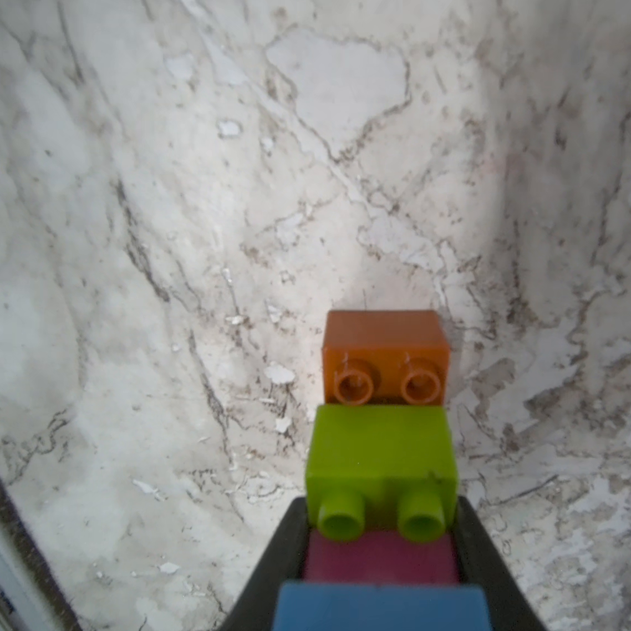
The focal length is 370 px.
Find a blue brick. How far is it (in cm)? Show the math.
Position in the image: (324, 612)
Edges: (276, 612), (488, 612)
Size in the image = 488 − 276 = 212 px
Actual size ≈ 3.1 cm
Depth = focal length × actual size / size in the image = 370 × 3.1 / 212 = 5.4 cm
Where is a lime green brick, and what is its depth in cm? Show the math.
Position in the image: (380, 474)
Edges: (306, 471), (457, 474)
Size in the image = √((457 − 306)² + (474 − 471)²) = 151 px
Actual size ≈ 2.9 cm
Depth = focal length × actual size / size in the image = 370 × 2.9 / 151 = 7.1 cm
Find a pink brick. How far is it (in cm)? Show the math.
Position in the image: (380, 557)
Edges: (307, 554), (455, 559)
Size in the image = √((455 − 307)² + (559 − 554)²) = 148 px
Actual size ≈ 2.9 cm
Depth = focal length × actual size / size in the image = 370 × 2.9 / 148 = 7.2 cm
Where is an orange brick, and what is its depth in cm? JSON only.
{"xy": [387, 351], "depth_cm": 8.5}
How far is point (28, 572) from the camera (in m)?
0.147
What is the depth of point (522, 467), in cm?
13.6
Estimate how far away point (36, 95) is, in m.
0.083
